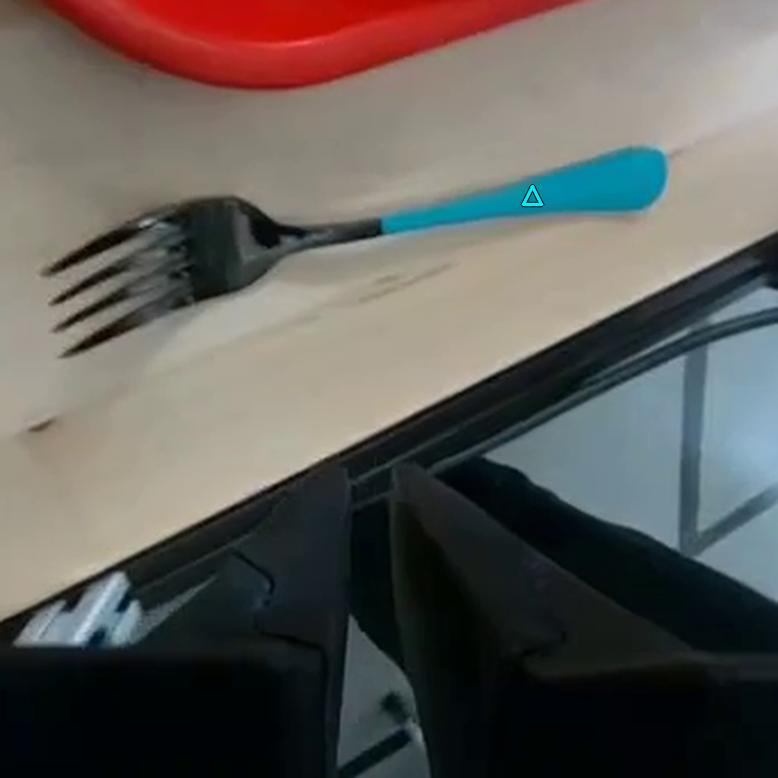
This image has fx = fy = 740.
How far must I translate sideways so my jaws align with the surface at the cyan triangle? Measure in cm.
5.8 right
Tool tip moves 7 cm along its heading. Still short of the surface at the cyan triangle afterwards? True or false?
true
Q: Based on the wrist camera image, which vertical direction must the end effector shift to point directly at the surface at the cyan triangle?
up
